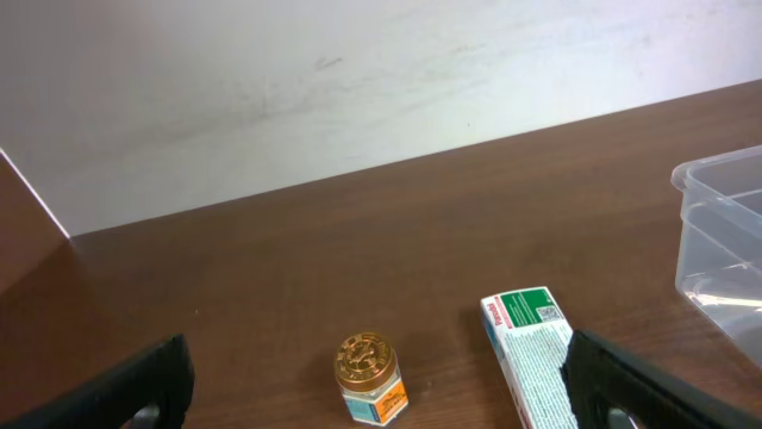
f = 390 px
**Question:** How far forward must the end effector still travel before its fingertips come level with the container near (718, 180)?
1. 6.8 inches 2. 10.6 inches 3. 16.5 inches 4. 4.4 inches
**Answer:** 1.

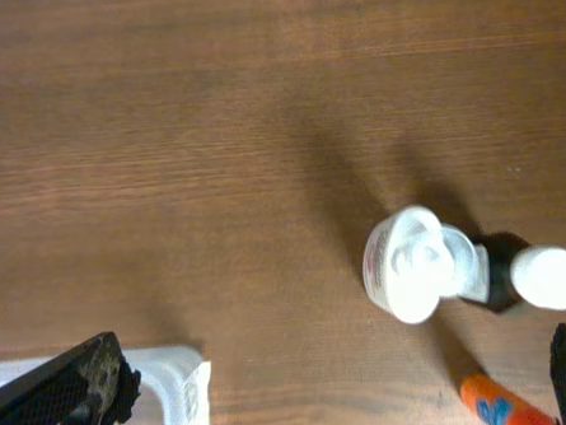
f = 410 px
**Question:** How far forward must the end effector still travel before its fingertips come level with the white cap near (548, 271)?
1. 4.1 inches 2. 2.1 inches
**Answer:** 1.

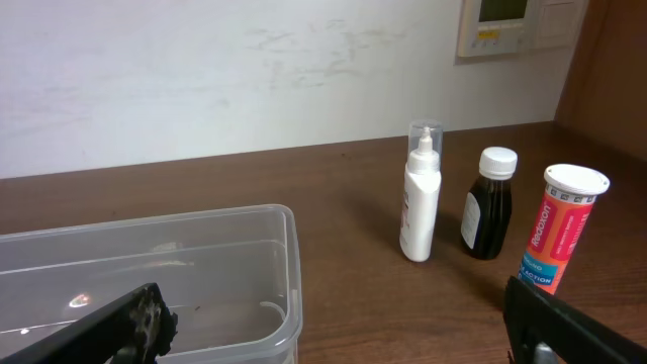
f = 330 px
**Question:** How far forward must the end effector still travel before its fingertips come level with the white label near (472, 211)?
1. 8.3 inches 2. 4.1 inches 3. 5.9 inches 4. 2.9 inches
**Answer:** 1.

